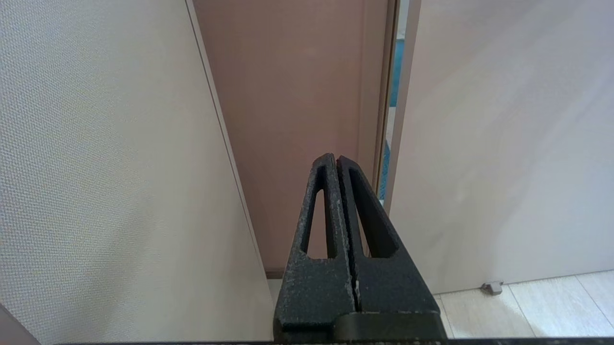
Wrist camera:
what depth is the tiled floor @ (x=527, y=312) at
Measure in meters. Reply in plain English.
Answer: 0.825 metres or so.
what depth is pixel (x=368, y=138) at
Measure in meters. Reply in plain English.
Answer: 0.672 metres or so.
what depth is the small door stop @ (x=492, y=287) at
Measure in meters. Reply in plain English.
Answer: 0.853 metres or so.
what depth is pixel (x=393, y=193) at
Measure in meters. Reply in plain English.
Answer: 0.625 metres or so.
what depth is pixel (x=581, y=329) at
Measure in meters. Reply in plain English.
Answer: 0.794 metres or so.
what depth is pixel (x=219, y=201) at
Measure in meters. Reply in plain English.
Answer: 0.506 metres or so.
